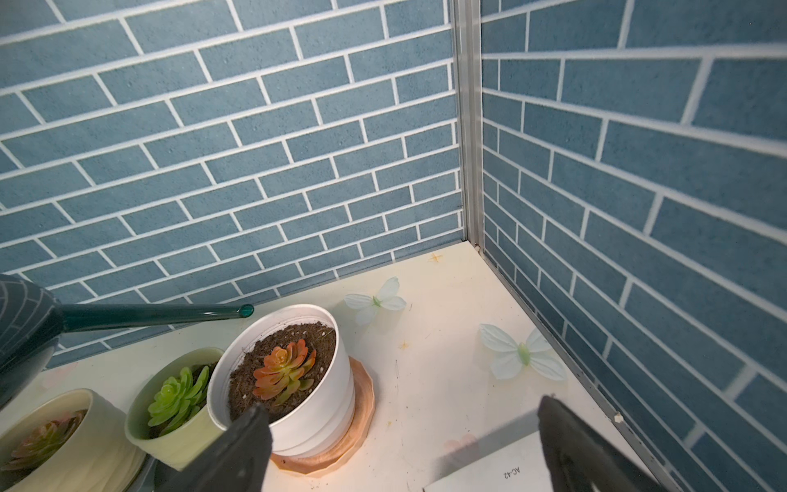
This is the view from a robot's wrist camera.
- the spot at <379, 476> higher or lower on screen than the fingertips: lower
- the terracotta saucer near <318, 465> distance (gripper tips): 276 millimeters
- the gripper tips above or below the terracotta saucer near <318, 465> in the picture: above
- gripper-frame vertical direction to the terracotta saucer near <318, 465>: down
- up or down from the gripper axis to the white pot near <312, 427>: down
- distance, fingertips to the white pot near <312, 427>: 203 millimeters
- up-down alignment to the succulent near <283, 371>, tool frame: 134 millimeters down
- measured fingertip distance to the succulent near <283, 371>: 224 millimeters
